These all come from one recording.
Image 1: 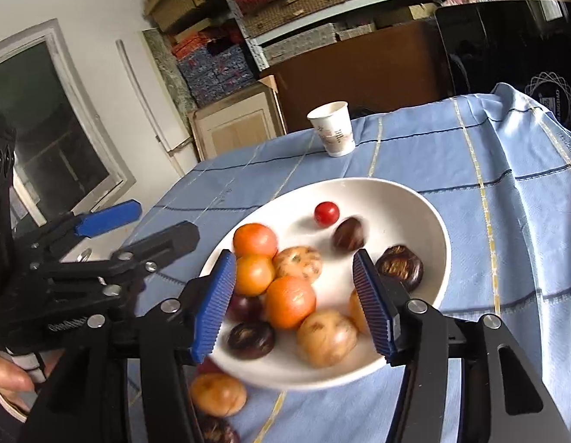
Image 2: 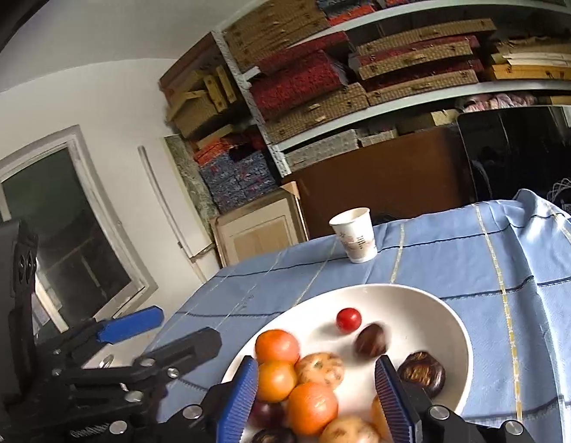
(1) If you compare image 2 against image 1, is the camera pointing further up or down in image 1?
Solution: down
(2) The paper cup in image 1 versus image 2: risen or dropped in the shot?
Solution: risen
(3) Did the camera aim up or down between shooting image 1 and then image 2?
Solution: up
